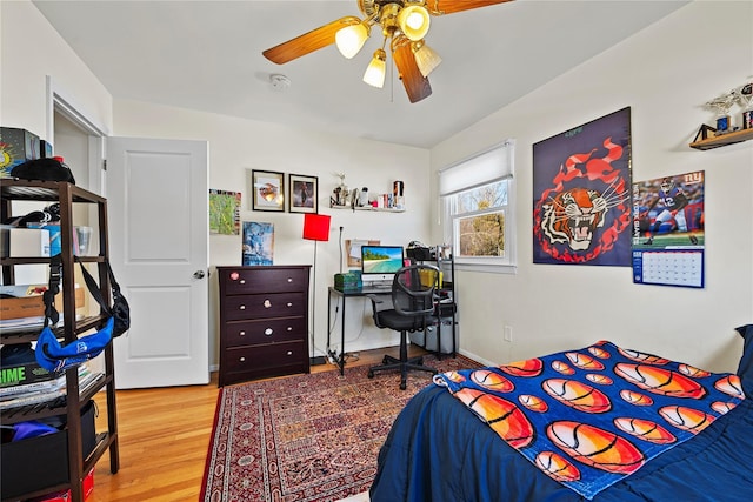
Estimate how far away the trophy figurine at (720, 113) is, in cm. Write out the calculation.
Opposite edges: (722, 93), (722, 133)
True size ≈ 18.5 cm
Size in the image = 133 − 93 = 40 px
Focal length ≈ 310 px
Distance from the camera = focal length × true size / size in the image = 310 × 18.5 / 40 = 143.4 cm
